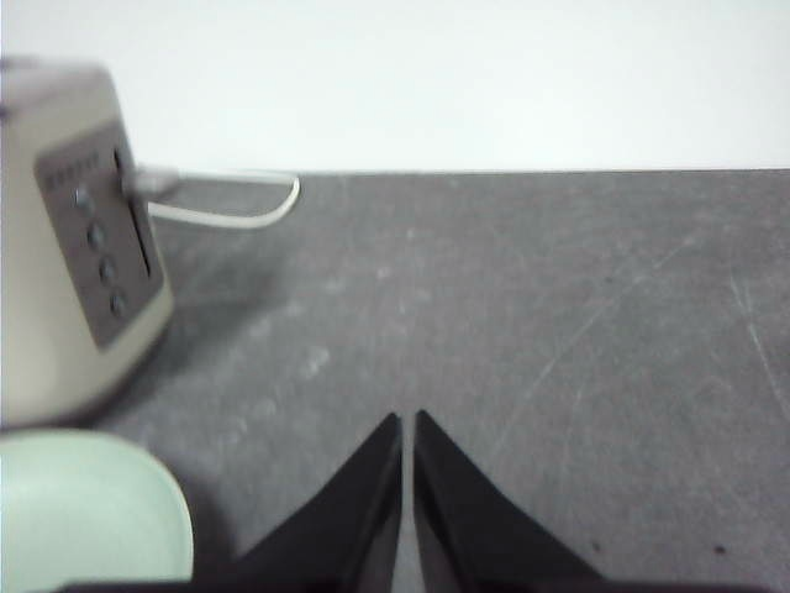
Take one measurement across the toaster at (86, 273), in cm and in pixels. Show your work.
Actual size ≈ 19.5 cm
Edge pixels: (86, 63), (86, 410)
Size in the image = 410 − 63 = 347 px
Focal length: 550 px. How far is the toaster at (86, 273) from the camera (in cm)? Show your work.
Distance from the camera = focal length × actual size / size in the image = 550 × 19.5 / 347 = 30.9 cm
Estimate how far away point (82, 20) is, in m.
0.67
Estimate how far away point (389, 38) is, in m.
0.65
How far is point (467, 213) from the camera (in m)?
0.60
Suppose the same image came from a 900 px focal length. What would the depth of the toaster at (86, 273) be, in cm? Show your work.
Distance from the camera = focal length × actual size / size in the image = 900 × 19.5 / 347 = 50.6 cm
